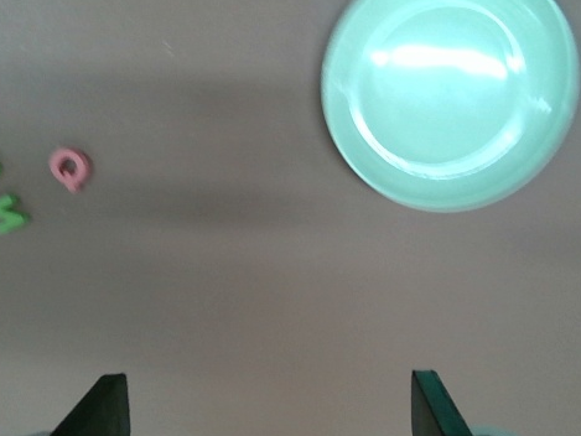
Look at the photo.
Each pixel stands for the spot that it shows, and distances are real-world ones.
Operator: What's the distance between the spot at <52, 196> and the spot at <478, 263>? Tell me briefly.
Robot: Somewhere around 40.3 centimeters.
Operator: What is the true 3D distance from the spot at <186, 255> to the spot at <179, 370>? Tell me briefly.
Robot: I get 12.8 centimeters.
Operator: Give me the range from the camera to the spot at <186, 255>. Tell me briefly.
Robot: Approximately 46.0 centimeters.
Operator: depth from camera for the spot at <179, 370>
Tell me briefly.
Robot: 49.9 centimeters or so.
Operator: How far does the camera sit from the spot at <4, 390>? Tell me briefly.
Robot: About 52.5 centimeters from the camera.
